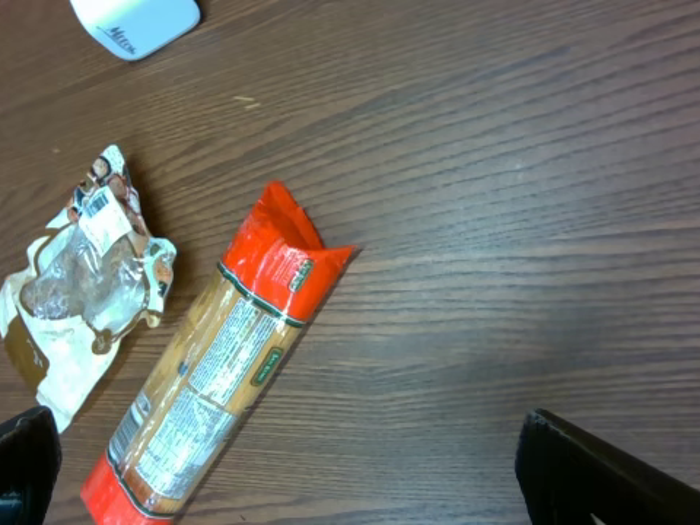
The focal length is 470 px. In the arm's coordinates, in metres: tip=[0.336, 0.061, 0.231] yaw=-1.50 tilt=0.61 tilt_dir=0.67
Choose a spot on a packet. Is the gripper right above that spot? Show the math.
Packet: pixel (91, 286)
Where the gripper would land: (420, 335)
Error right in the image ≈ -0.266 m
Error up in the image ≈ 0.033 m
Image right, in the arm's axes = (cos(yaw), sin(yaw)) = (cos(-1.50), sin(-1.50)) = (0.071, -0.997)
Image up, in the arm's axes = (-sin(yaw), cos(yaw)) = (0.997, 0.071)
Move = error right × image right + error up × image up = -0.266 × (0.071, -0.997) + 0.033 × (0.997, 0.071) = (0.014, 0.268) m
Target = tip + move = (0.336, 0.061) + (0.014, 0.268) = (0.350, 0.329) m
Length of the move = √(0.014² + 0.268²) = 0.268 m
Lined up (within 0.02 m)? 0.268 ≥ 0.02, so no
